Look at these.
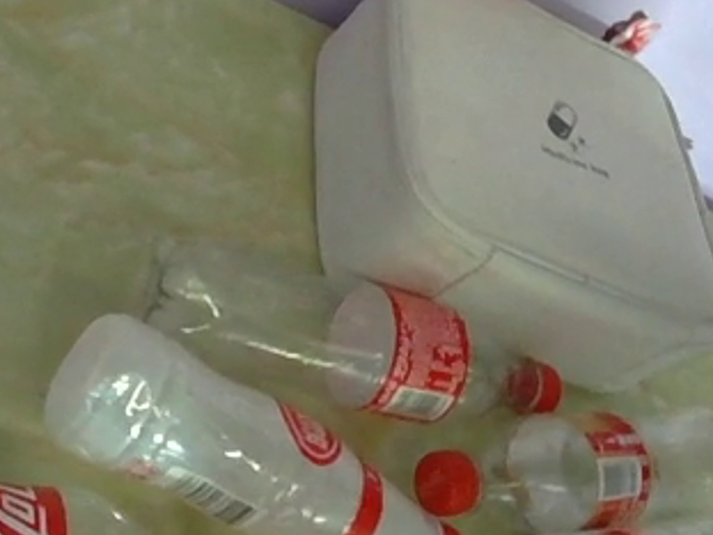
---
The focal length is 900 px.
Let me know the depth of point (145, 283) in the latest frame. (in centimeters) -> It's about 40 centimetres away.
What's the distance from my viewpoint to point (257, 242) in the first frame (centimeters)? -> It's roughly 49 centimetres from the lens.
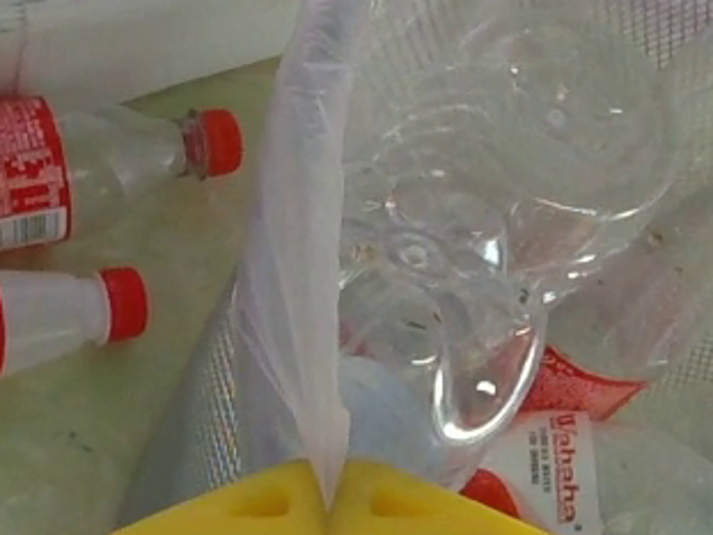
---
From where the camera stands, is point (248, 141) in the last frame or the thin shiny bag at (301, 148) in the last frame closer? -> Pretty sure it's the thin shiny bag at (301, 148) in the last frame.
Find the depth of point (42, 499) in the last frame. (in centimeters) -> Maybe 35 centimetres.
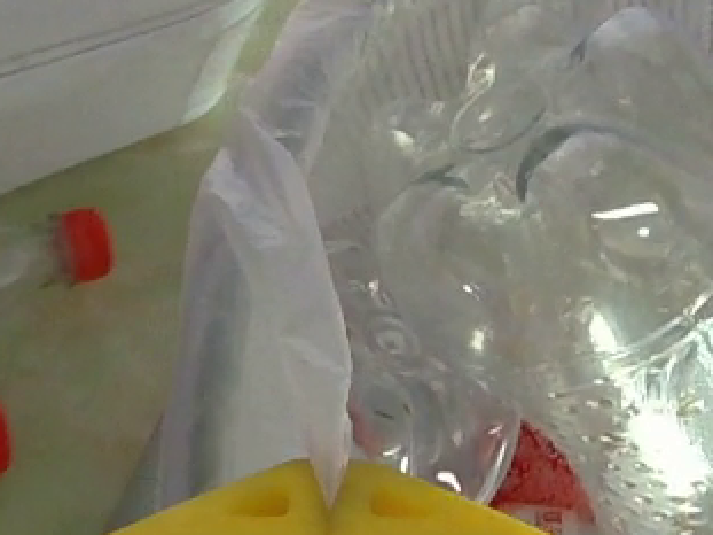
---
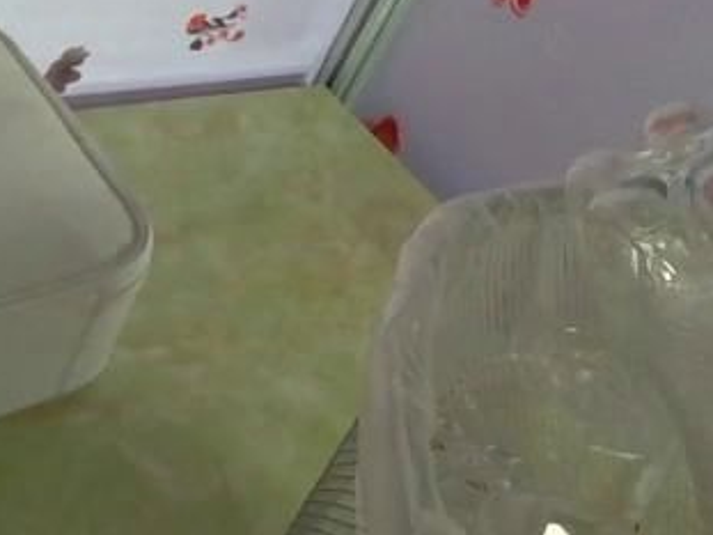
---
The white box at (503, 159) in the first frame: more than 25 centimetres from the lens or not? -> Yes.
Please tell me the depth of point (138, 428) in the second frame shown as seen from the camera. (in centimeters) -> Approximately 38 centimetres.
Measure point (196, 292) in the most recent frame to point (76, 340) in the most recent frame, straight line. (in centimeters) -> Close to 15 centimetres.
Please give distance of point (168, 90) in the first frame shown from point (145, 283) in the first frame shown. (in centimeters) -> Straight line: 15 centimetres.
